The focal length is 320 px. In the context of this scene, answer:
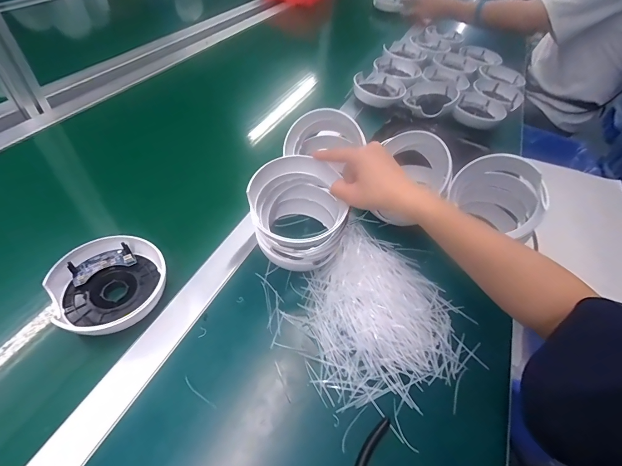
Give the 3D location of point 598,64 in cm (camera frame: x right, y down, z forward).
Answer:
(91.0, -53.6, 102.1)

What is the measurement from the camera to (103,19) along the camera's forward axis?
109.4cm

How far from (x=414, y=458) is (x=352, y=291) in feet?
0.585

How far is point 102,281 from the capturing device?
1.244 feet

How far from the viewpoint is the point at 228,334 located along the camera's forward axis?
0.363 meters

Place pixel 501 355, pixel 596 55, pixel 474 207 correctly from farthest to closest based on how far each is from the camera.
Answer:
pixel 596 55, pixel 474 207, pixel 501 355

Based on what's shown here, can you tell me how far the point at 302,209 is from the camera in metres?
0.481

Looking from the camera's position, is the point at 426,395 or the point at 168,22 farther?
the point at 168,22

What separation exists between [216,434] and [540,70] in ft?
4.884

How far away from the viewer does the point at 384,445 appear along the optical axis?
12.32 inches

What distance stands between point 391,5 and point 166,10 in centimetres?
107.3

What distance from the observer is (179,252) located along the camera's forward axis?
3.892ft

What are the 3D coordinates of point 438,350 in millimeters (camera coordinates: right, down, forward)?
(150, 138, 378)

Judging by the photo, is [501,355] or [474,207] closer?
[501,355]

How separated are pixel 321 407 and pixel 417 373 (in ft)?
0.374

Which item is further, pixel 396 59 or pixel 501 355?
pixel 396 59

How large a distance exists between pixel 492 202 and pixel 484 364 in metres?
0.262

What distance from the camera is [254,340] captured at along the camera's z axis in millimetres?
362

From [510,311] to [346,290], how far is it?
178 mm

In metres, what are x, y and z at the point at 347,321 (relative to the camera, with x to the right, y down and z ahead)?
(0.043, 0.105, 0.383)

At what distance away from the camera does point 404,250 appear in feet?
1.555

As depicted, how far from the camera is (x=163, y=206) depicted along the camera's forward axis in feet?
3.753

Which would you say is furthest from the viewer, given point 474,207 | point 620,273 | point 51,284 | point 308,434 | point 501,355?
point 620,273
